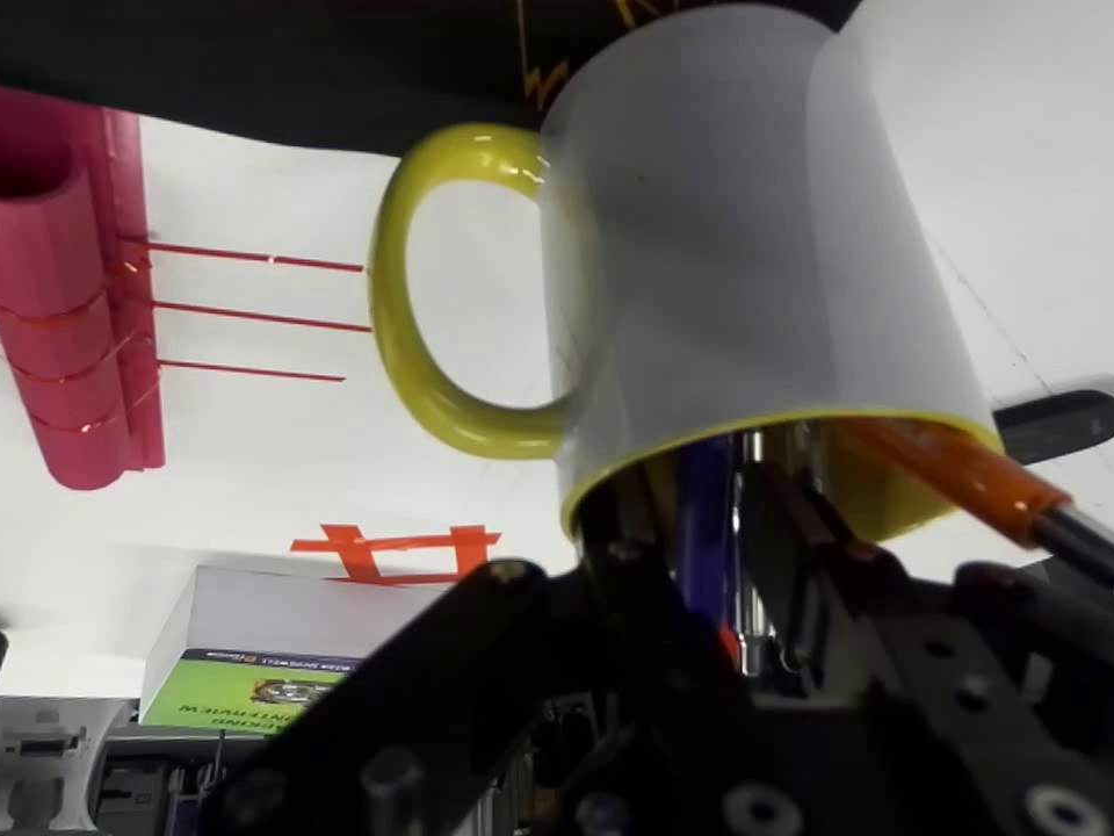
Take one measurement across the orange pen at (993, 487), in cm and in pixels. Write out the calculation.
Actual span: about 1.0 cm
Edge pixels: (976, 518), (1010, 459)
Apparent span = sqrt((1010 - 976)^2 + (518 - 459)^2) = 68 px
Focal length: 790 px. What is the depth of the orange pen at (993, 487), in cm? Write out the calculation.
Depth = focal length * actual span / apparent span = 790 * 1.0 / 68 = 11.6 cm
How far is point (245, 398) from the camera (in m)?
0.292
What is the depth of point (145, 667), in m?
0.624
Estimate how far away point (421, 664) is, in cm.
10.1
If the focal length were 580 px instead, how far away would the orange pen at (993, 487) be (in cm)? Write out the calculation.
Depth = focal length * actual span / apparent span = 580 * 1.0 / 68 = 8.5 cm
